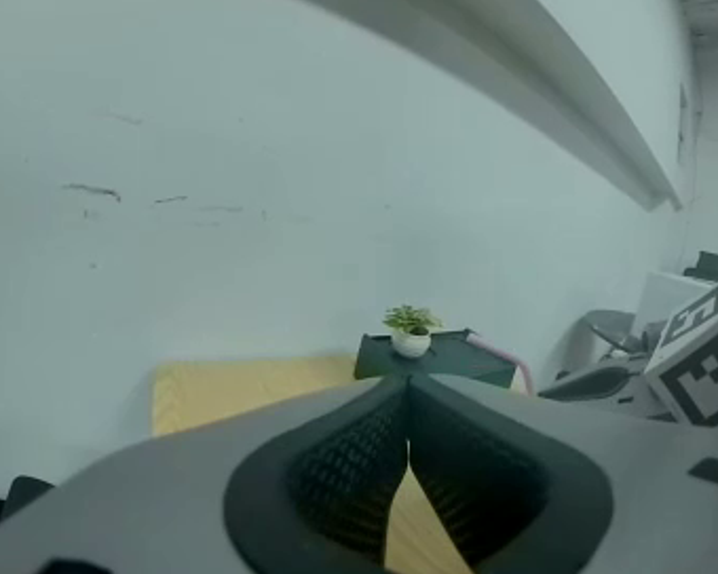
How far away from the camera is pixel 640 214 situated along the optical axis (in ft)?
4.631

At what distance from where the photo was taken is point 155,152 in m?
0.368

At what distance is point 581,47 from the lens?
1.589ft

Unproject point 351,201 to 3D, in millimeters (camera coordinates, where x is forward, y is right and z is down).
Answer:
(532, -14, -146)

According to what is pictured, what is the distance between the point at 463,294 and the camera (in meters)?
0.759

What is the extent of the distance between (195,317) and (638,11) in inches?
65.03

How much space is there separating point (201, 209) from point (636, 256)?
225.1 centimetres

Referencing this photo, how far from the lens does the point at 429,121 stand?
54.9 cm

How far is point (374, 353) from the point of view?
1.655ft

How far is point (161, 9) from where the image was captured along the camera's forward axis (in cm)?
29.2

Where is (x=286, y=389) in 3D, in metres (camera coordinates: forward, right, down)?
(0.484, -0.110, 0.156)

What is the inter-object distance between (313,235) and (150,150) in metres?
0.272

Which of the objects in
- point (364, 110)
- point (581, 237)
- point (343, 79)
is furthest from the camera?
point (581, 237)

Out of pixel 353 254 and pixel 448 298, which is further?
pixel 448 298

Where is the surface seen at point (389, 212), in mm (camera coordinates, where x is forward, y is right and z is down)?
(577, 56, -139)

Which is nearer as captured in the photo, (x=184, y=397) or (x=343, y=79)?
(x=184, y=397)

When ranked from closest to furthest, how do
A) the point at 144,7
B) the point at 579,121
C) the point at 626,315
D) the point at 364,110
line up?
the point at 144,7 < the point at 364,110 < the point at 579,121 < the point at 626,315

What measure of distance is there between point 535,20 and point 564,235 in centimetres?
72.9

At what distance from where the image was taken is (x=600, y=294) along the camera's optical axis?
1.330m

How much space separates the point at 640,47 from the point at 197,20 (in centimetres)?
140.0

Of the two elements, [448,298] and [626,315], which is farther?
[626,315]

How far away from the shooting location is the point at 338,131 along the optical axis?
0.477 metres

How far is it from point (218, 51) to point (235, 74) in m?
0.041
